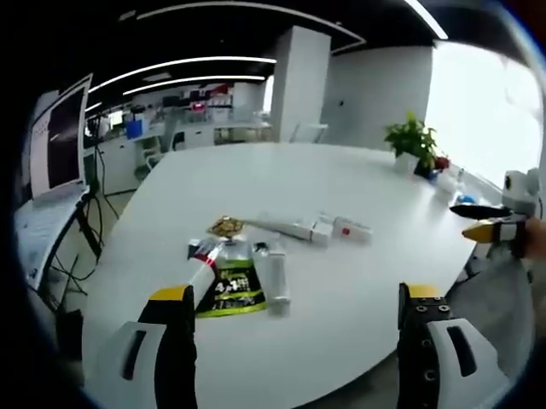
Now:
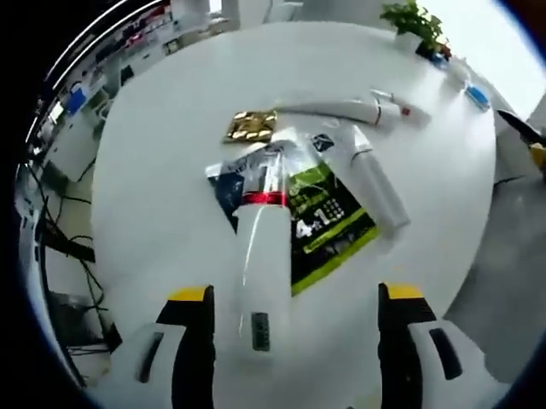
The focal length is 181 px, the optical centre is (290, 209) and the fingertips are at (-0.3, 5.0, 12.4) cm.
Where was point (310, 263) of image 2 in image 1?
[212, 306]
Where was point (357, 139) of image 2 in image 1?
[278, 247]
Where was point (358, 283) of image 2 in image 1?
[233, 330]
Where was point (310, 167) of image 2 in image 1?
[244, 258]
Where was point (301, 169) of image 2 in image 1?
[238, 258]
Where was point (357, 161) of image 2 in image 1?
[267, 259]
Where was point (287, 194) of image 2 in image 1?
[219, 266]
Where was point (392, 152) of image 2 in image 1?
[314, 261]
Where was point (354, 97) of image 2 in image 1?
[296, 221]
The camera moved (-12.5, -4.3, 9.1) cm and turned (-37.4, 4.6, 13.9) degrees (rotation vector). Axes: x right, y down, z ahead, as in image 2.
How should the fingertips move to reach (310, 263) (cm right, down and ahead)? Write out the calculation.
In image 1: (212, 306)
Lens distortion: too large to triangulate
Depth: about 15.4 cm
Right of the camera: about 1.8 cm
Down from the camera: about 4.8 cm
From the fingertips = (right, down, depth) - fingertips = (1.8, 4.8, 15.4) - (-0.3, 5.0, 12.4) = (2.1, -0.2, 3.0) cm
If I closed now, would that point be between the fingertips? no
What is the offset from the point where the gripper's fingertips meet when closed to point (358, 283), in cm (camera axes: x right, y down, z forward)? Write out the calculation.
In image 1: (233, 330)
Lens distortion: too large to triangulate
Depth: about 15.0 cm
Right of the camera: about 6.4 cm
Down from the camera: about 6.9 cm
From the fingertips = (right, down, depth) - fingertips = (6.4, 6.9, 15.0) - (-0.3, 5.0, 12.4) = (6.7, 1.9, 2.6) cm
If I closed now, would that point be between the fingertips? no
